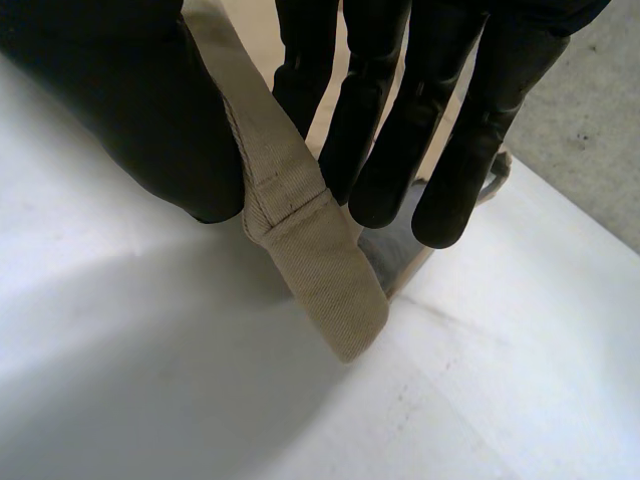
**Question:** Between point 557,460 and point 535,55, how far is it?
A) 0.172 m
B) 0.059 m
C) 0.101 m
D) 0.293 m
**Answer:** A

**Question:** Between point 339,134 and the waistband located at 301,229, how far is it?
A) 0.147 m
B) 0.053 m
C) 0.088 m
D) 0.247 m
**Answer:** B

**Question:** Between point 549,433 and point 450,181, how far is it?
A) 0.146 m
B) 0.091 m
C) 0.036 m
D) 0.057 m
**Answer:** A

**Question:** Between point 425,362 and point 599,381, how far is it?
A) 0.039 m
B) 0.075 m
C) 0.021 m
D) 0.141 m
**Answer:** D

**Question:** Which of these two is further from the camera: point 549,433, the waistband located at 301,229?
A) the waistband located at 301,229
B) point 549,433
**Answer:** B

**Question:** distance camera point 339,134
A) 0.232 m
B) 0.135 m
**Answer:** B

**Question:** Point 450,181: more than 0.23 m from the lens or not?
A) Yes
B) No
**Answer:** B

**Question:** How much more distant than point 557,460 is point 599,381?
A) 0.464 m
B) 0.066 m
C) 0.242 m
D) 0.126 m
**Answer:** B

